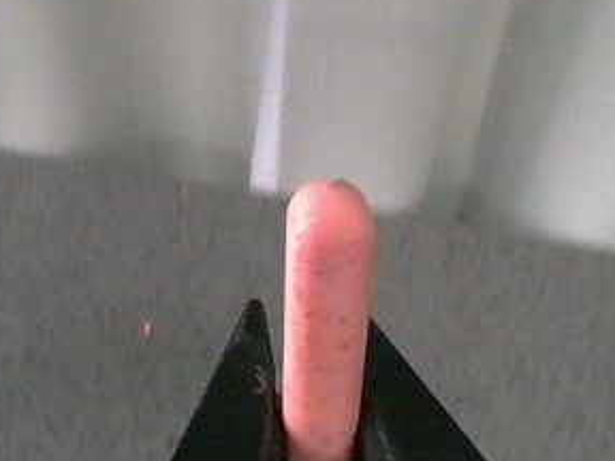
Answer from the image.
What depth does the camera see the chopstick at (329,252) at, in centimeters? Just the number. 7.7
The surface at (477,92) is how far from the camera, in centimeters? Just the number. 41.0
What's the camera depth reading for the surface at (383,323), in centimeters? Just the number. 40.7
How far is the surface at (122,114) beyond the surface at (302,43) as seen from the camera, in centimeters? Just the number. 10.2
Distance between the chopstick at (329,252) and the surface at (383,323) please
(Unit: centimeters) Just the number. 33.4
